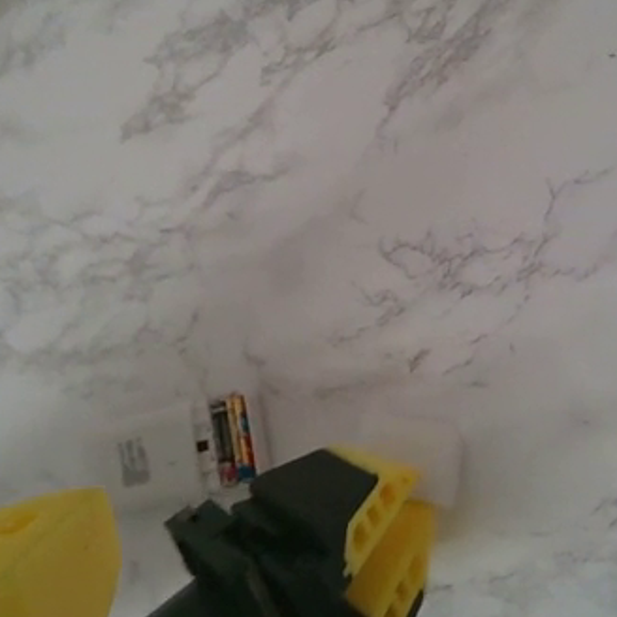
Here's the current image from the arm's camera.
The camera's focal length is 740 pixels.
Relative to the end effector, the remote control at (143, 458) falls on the left.
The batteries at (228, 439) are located 12.8 inches from the end effector's fingertips.
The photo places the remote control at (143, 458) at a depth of 16.6 inches.
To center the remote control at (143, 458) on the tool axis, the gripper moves 5.4 inches to the left and 8.5 inches down.
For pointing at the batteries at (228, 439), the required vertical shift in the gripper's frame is down.
